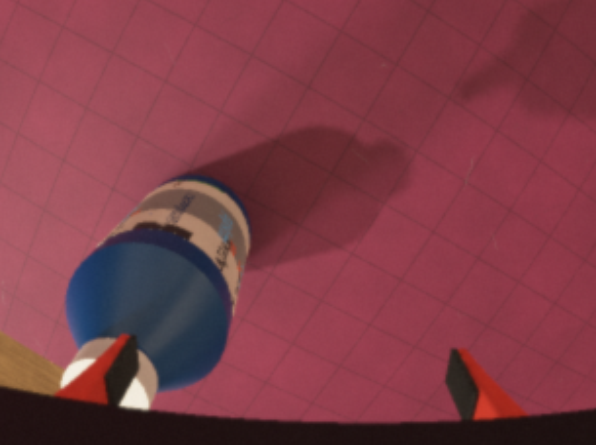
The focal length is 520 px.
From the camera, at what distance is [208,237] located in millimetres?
225

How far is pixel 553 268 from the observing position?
324 mm

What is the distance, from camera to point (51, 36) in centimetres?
27.5

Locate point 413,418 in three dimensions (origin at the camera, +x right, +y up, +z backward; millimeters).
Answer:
(85, -146, -360)

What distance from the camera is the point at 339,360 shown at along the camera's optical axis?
0.343m

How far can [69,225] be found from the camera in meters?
0.313

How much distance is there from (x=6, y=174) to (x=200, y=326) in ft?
0.664

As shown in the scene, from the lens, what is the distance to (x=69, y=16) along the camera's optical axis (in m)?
0.272

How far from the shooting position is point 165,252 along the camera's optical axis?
19.1cm

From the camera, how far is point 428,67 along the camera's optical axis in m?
0.284

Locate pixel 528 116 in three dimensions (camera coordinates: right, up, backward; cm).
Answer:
(14.2, 6.4, -29.3)

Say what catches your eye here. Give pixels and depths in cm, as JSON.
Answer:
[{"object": "bottle", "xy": [163, 285], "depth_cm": 18.3}]
